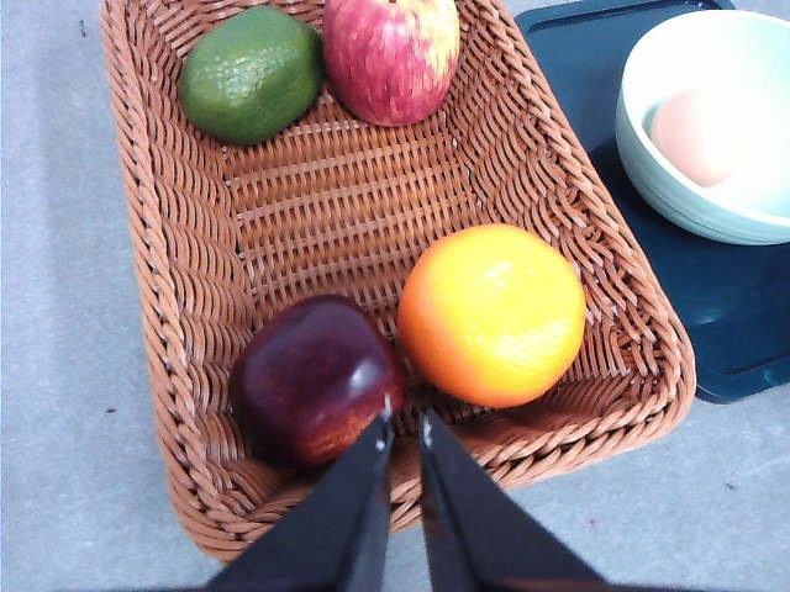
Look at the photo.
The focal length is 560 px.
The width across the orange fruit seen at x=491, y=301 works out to 73 millimetres.
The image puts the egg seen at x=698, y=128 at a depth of 334 millimetres.
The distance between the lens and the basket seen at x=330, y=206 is 300 millimetres.
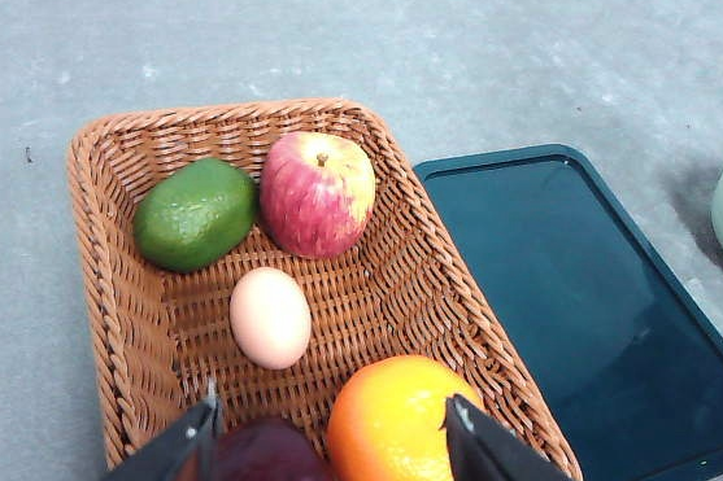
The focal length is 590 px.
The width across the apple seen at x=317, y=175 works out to 69 millimetres.
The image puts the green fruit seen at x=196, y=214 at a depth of 328 millimetres.
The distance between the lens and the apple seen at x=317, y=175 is 333 millimetres.
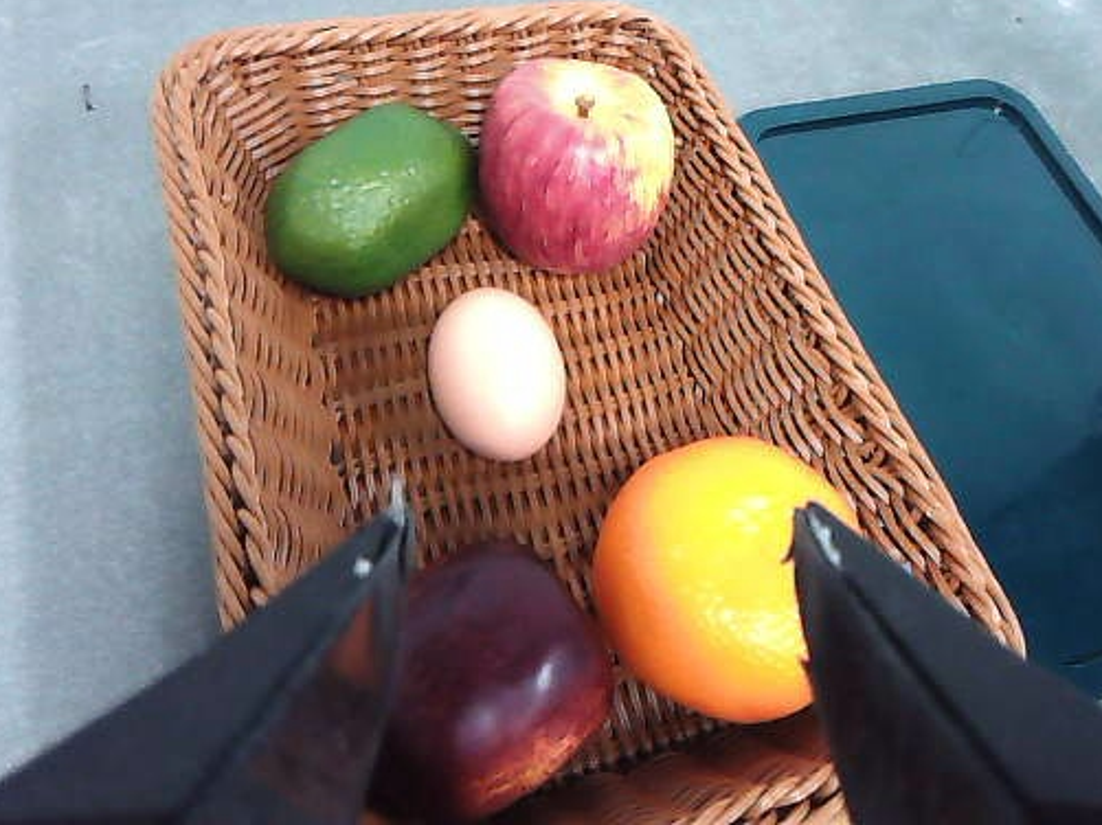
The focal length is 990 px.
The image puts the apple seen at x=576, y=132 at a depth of 333 millimetres.
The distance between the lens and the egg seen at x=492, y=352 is 313 millimetres.
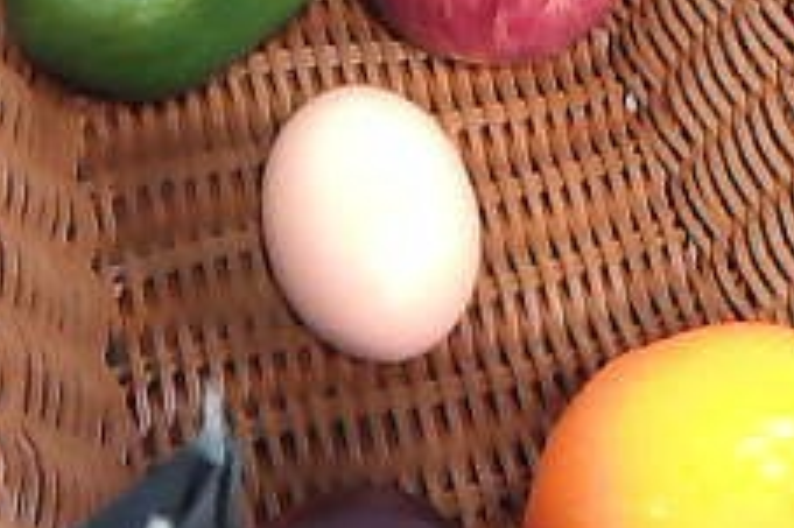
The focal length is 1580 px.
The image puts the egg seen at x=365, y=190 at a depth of 314 millimetres.
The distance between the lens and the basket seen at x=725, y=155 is 360 millimetres.
